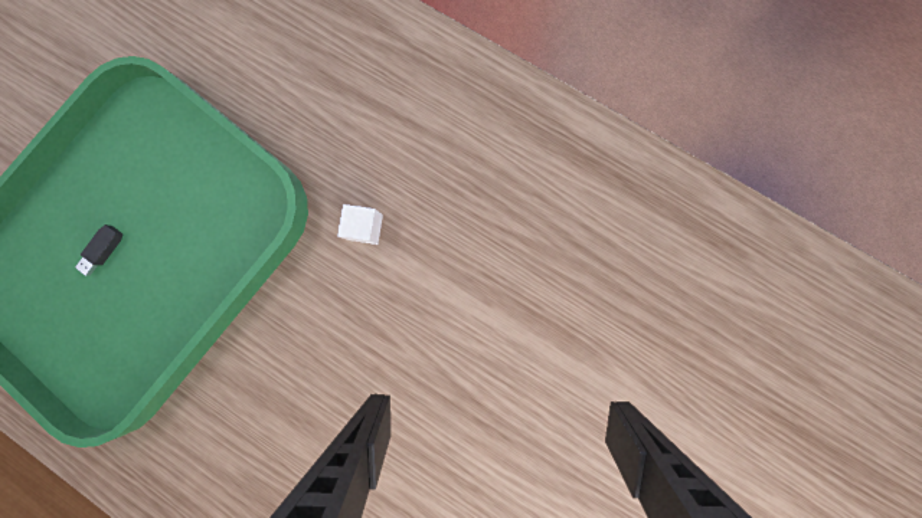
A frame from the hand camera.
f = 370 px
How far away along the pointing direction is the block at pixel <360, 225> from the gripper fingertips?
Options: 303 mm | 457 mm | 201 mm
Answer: 201 mm
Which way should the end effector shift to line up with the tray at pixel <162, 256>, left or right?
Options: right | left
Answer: left
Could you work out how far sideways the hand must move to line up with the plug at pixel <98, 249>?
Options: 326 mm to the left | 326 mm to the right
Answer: 326 mm to the left
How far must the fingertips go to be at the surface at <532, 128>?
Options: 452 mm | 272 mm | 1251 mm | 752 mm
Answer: 272 mm
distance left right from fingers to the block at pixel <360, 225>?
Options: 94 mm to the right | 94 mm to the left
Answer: 94 mm to the left
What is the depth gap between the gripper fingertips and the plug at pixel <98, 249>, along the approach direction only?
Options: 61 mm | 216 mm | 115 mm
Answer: 216 mm
